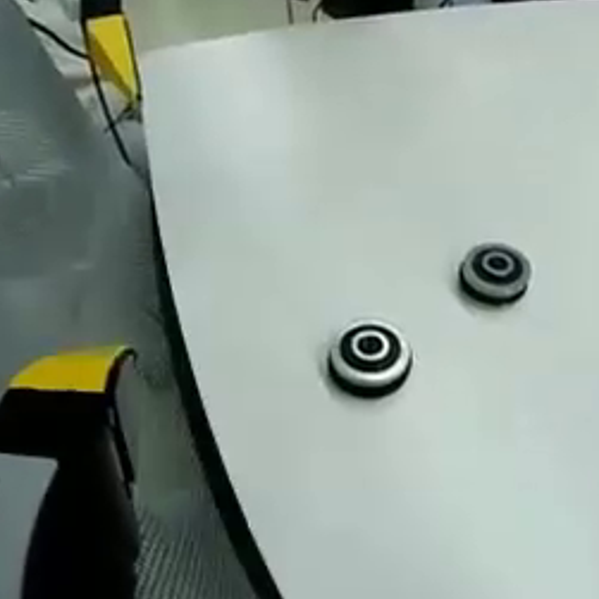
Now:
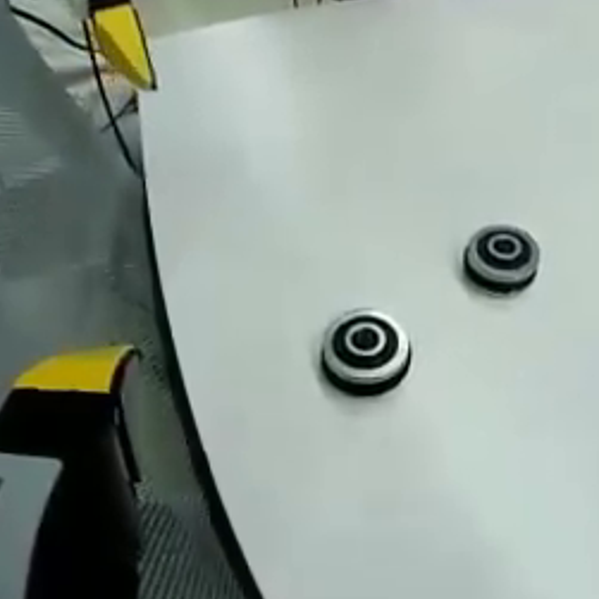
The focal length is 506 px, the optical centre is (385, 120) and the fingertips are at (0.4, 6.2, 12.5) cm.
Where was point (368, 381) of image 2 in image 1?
[373, 384]
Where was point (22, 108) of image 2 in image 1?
[32, 114]
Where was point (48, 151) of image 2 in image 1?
[54, 154]
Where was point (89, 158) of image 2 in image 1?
[94, 162]
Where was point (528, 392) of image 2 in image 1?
[520, 397]
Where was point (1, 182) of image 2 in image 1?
[12, 182]
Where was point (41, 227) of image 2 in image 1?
[45, 228]
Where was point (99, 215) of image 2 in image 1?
[100, 217]
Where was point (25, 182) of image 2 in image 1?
[30, 183]
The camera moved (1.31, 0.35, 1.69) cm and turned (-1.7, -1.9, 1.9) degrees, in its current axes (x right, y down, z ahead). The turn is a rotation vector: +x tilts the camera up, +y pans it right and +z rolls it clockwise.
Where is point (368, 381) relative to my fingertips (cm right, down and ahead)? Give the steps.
In image 1: (373, 384)
Lens distortion: noticeable, but triangulation still works here
Corrected for the turn = (373, 384) rotated by (1.7, 1.9, -1.9) degrees = (398, 365)
Disparity in x = 398 − 368 = 30 px
Pixels from centre = 398 − 385 = 13 px
Depth = (focal length × move right − pixels from centre × move ahead) ÷ disparity = (506 × 1.31 − 13 × 1.69) ÷ 30 = (662.86 − 21.97) ÷ 30 = 640.89 ÷ 30 = 21.4 cm
Right of the camera ≈ -0.8 cm
Down from the camera ≈ 12.2 cm
From the fingertips = (right, down, depth) − fingertips = (-0.8, 12.2, 21.4) − (0.4, 6.2, 12.5) = (-1.2, 6.0, 8.9) cm
Between the fingers? no
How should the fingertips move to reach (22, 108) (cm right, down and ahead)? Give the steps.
In image 1: (32, 114)
Lens distortion: too large to triangulate
Depth ≈ 24.6 cm
Right of the camera ≈ -21.7 cm
Down from the camera ≈ -0.7 cm
From the fingertips = (right, down, depth) − fingertips = (-21.7, -0.7, 24.6) − (0.4, 6.2, 12.5) = (-22.1, -6.9, 12.1) cm
Between the fingers? no
